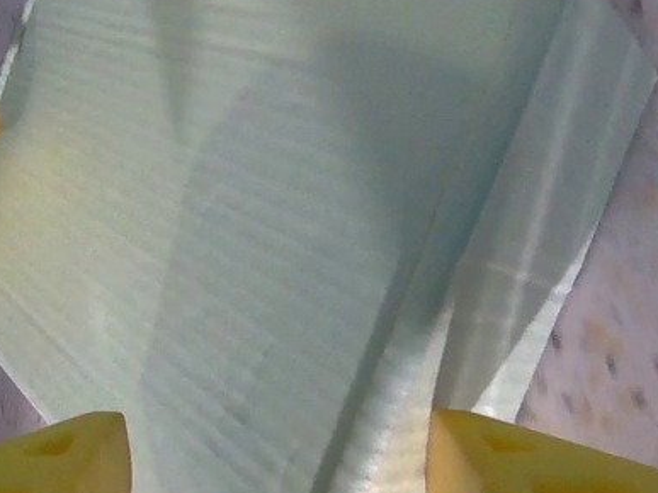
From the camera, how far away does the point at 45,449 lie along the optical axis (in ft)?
0.26

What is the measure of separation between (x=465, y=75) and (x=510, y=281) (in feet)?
0.10

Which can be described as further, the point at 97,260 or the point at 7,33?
the point at 7,33

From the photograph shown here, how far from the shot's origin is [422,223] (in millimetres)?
90

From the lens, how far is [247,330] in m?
0.10

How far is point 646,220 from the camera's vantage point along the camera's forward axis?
0.11 m

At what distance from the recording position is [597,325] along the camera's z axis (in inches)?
4.49

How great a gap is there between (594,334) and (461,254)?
39mm

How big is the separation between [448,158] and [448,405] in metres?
0.04

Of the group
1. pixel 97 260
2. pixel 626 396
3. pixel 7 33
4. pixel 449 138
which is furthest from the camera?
pixel 7 33

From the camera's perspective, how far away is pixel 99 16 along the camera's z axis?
0.479ft

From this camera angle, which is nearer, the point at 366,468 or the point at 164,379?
the point at 366,468

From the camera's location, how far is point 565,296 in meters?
0.12

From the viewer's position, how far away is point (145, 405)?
11.5 centimetres

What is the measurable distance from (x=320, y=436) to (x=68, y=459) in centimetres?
3.4

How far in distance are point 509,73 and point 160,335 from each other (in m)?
0.07

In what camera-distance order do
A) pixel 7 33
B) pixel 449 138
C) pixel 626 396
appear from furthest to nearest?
pixel 7 33
pixel 626 396
pixel 449 138

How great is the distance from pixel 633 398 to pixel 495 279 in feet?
0.11

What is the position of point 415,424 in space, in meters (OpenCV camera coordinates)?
(0.012, 0.024, 0.094)

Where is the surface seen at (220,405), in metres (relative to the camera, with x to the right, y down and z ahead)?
(-0.017, 0.025, 0.105)

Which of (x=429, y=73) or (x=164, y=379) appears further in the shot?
(x=164, y=379)

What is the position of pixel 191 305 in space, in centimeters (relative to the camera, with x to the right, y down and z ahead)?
(-2.4, 1.0, 11.3)

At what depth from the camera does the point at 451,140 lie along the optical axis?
0.294 ft
